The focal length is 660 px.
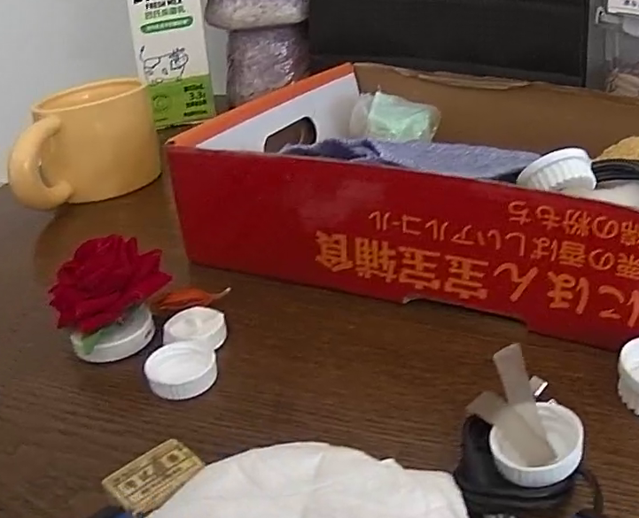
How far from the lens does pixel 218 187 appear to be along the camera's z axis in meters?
0.334

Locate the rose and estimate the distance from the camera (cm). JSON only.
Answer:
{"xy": [105, 278], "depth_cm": 28.5}

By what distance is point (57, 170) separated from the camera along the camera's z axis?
0.467 meters

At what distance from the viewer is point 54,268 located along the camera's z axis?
38.7 cm

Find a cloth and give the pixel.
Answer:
[424, 156]

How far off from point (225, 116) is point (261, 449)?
0.228 m

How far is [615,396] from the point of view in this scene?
24.5 centimetres

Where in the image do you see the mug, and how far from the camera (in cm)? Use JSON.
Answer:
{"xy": [96, 143], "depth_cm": 46.4}

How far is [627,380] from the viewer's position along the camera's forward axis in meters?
0.234

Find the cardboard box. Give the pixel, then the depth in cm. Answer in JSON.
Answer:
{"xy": [508, 260], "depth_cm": 27.7}

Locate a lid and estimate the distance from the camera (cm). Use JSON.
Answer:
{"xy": [118, 337], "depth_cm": 28.8}

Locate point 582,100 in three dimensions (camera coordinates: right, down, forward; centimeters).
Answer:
(18.5, -11.9, 43.8)

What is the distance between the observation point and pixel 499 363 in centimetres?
21.5

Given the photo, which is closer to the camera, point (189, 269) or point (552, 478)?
point (552, 478)

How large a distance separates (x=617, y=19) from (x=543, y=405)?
403mm

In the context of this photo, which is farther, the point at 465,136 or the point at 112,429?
the point at 465,136

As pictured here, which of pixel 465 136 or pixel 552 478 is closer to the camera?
pixel 552 478

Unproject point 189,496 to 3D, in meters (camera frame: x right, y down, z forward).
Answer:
(-0.042, 0.073, 0.194)

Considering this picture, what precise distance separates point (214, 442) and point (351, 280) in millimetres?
117

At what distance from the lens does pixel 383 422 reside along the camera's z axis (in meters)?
0.242

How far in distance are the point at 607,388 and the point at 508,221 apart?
8.1 centimetres

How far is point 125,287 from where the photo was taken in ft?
0.945

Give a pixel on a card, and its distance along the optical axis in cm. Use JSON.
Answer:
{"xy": [153, 475], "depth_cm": 20.8}
